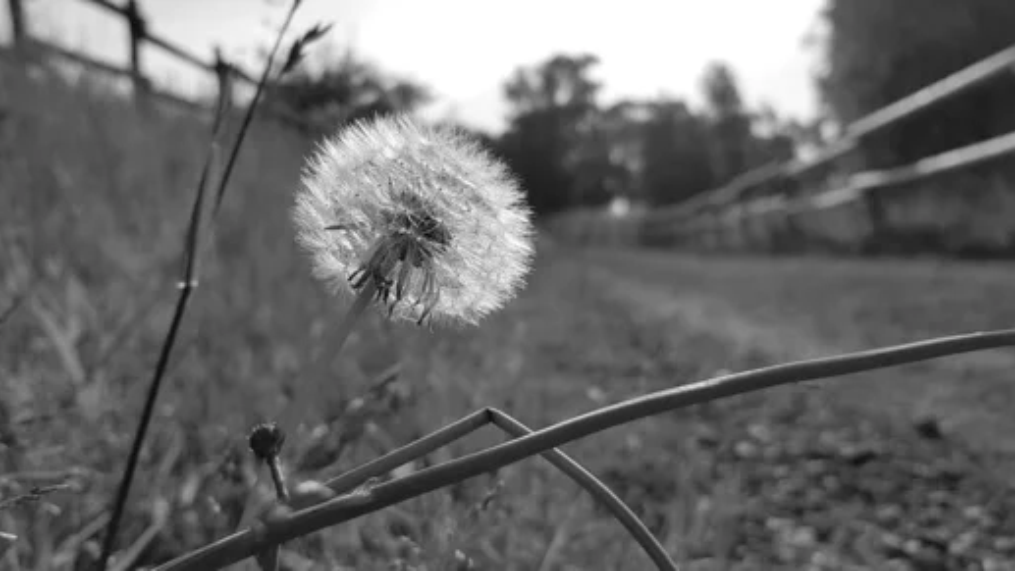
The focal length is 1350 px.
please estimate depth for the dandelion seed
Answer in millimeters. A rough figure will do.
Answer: 276 mm
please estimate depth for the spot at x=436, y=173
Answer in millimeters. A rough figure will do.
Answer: 282 mm
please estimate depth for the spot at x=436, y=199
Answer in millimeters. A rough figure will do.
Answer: 280 mm
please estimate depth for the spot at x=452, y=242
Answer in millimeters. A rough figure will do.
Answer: 279 mm
